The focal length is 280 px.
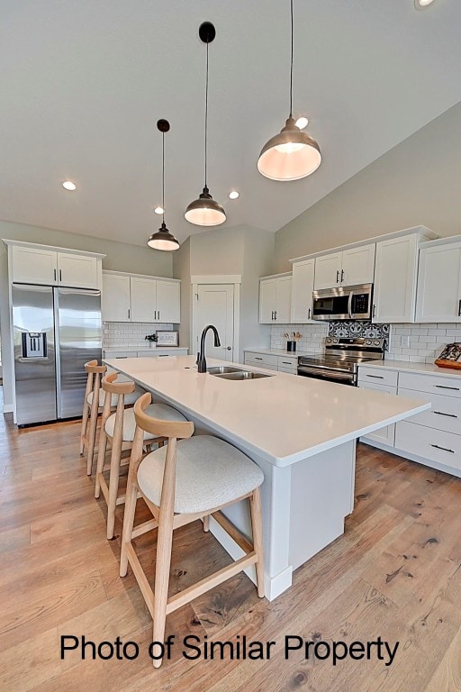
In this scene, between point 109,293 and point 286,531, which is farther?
point 109,293

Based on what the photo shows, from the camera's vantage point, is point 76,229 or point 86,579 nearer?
point 86,579

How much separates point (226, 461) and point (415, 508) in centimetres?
165

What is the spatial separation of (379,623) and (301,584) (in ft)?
1.13

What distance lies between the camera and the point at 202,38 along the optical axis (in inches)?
83.4

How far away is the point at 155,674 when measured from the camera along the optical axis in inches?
40.8

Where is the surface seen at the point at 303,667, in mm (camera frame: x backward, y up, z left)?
(-1068, -1214, -277)

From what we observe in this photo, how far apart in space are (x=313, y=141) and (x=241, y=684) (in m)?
2.27

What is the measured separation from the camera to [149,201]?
151 inches

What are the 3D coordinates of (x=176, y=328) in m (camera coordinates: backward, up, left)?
(-5.31, 0.33, 1.02)

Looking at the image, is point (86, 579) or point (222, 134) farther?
point (222, 134)

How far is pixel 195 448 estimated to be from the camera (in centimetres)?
141

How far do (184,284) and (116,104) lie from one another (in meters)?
2.67

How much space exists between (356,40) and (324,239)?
2.12 metres

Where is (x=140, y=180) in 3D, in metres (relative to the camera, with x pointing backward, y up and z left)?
(-3.46, 2.02, 1.10)

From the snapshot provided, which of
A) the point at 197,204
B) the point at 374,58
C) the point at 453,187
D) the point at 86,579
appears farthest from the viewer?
the point at 453,187

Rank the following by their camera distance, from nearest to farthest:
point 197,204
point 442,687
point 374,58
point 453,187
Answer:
point 442,687 → point 197,204 → point 374,58 → point 453,187

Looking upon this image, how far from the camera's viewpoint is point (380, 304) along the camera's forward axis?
3.14 m

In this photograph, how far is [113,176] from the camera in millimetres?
3330

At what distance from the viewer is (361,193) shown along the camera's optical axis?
3680 millimetres

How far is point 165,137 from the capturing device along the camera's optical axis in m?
2.92

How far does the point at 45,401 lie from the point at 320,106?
457cm

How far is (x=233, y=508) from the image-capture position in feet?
5.05
